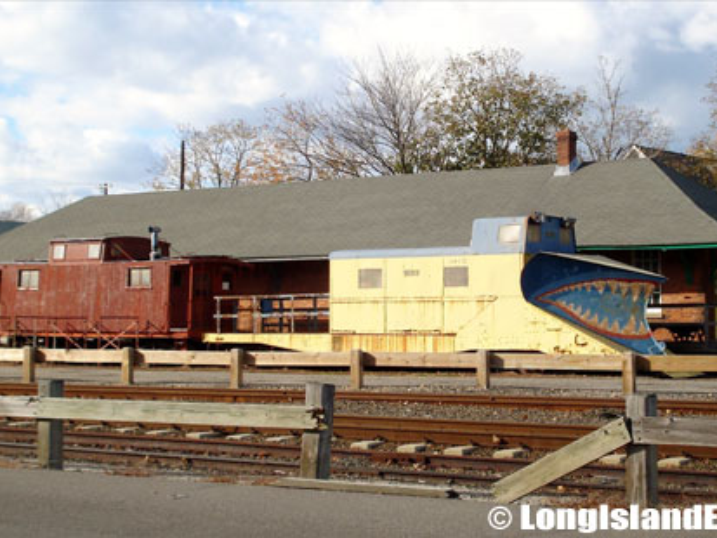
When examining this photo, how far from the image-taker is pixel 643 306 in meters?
23.4

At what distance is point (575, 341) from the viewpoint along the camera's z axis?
22404mm

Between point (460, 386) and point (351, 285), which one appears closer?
point (460, 386)

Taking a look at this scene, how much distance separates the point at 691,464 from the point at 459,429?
124 inches

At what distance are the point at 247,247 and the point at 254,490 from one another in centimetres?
2503

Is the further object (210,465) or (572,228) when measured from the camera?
(572,228)

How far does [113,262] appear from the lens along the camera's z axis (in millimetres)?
30229

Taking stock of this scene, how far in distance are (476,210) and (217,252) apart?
888cm

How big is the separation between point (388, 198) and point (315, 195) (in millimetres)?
3543

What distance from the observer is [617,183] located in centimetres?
3270

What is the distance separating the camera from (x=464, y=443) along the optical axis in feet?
41.6

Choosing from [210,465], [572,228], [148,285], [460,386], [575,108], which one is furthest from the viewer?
[575,108]

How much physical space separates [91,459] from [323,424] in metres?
4.74

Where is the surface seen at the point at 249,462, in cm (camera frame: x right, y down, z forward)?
(-127, 226, 1172)

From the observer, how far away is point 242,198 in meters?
39.9

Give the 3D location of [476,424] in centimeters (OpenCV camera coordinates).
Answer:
(154, 203, 1295)

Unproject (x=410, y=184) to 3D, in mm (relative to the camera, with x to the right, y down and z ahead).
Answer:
(1937, -3129, 36949)

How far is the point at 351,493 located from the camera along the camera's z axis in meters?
8.89

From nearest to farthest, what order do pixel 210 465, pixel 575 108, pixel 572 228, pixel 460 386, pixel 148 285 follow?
pixel 210 465 < pixel 460 386 < pixel 572 228 < pixel 148 285 < pixel 575 108

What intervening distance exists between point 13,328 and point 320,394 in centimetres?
2502

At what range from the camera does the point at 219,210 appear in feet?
128

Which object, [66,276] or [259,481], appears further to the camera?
[66,276]

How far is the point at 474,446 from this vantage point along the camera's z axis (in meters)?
12.5
